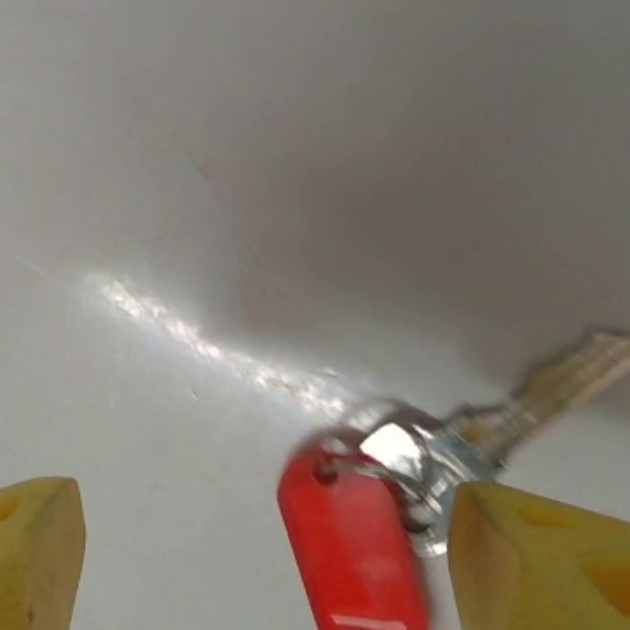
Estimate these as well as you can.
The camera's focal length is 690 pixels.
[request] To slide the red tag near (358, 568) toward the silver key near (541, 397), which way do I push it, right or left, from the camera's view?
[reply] right
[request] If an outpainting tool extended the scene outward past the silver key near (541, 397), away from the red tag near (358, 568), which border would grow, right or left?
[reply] right
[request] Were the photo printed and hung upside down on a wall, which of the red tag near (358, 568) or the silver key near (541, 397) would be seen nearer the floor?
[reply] the silver key
